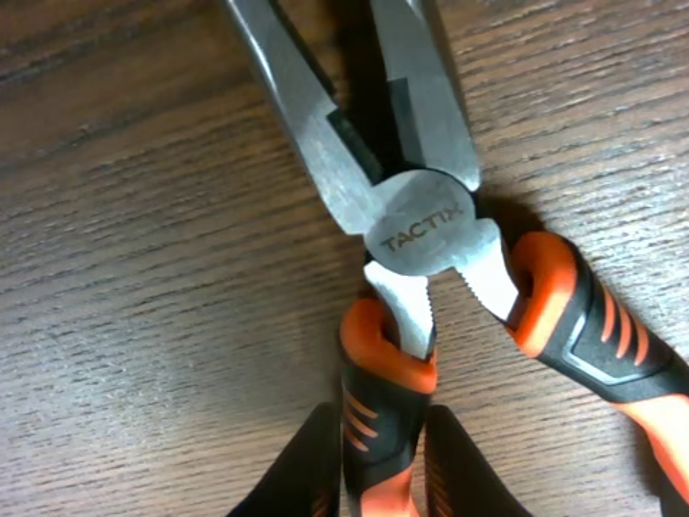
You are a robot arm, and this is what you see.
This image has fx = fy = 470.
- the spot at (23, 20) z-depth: 69 millimetres.
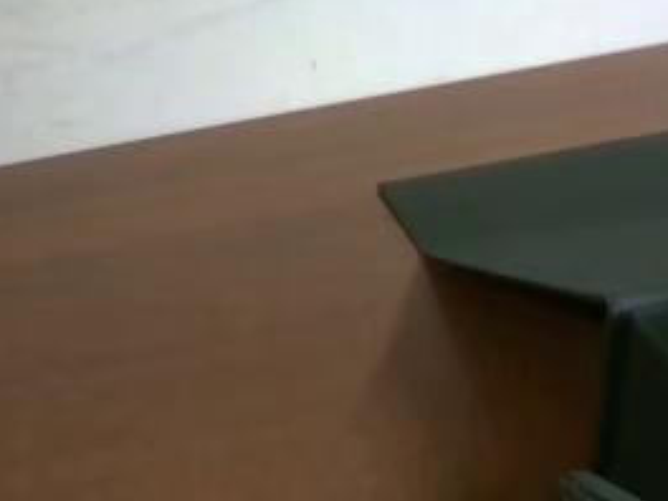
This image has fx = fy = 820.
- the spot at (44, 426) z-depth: 352 millimetres.
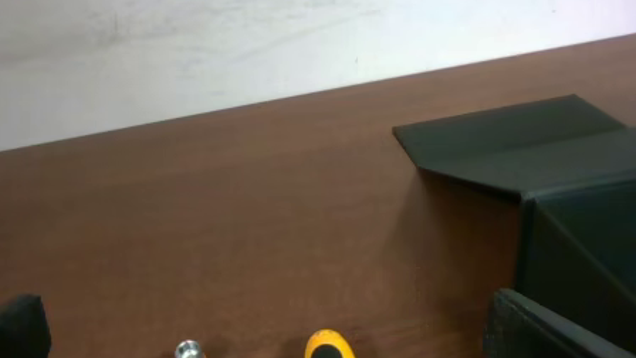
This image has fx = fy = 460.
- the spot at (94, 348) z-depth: 303 millimetres.
